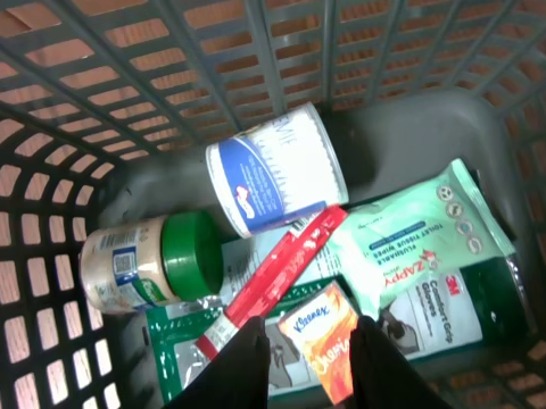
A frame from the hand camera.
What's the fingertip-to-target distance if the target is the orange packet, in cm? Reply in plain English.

Estimated at 18.1 centimeters.

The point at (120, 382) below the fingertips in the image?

Yes.

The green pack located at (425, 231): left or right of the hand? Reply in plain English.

Right!

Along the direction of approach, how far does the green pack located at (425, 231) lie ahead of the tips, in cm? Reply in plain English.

I'd say 18.0 centimeters.

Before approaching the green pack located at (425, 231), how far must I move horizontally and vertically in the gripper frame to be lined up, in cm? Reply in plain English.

Move 9.2 centimeters right and 7.3 centimeters down.

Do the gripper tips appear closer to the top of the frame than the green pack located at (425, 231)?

No.

